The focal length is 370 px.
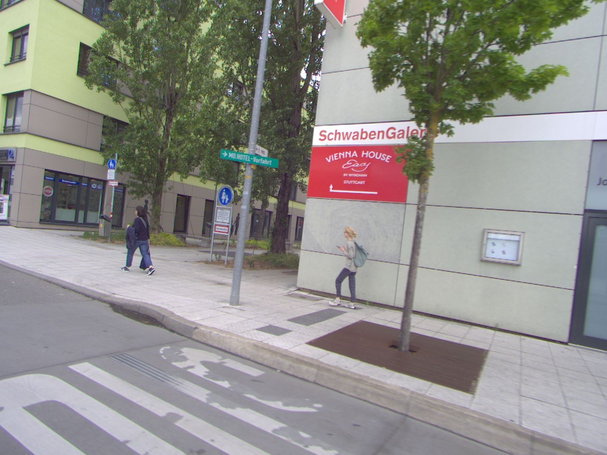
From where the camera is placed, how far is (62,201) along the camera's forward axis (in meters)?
22.8

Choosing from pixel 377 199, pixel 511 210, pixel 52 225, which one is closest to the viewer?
pixel 511 210

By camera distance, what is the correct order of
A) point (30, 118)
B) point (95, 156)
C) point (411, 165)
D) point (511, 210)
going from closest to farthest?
point (411, 165) → point (511, 210) → point (30, 118) → point (95, 156)

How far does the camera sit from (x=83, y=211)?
22.9 meters

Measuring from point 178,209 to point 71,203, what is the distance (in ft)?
26.3

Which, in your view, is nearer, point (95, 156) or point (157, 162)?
point (157, 162)

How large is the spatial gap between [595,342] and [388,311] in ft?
11.4

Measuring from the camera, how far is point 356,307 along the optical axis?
7708 mm

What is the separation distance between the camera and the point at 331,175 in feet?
29.2

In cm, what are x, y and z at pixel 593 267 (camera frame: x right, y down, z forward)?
(481, 65, 629)

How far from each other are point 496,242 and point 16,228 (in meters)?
19.2

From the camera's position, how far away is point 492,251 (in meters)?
7.05

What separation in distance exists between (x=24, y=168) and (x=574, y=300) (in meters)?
20.5

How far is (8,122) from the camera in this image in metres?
18.6

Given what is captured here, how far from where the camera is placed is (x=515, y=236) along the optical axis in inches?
270

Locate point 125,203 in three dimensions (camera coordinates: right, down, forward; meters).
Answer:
(-10.33, -1.36, 21.57)

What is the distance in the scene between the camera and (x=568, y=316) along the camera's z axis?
6.40 metres

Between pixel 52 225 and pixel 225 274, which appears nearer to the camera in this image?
pixel 225 274

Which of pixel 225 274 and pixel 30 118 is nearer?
pixel 225 274

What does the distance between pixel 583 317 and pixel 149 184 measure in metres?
17.6

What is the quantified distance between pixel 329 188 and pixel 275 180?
6.43 meters

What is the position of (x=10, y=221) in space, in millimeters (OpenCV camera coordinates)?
(-13540, -251, 17072)

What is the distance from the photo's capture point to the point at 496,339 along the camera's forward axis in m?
6.34
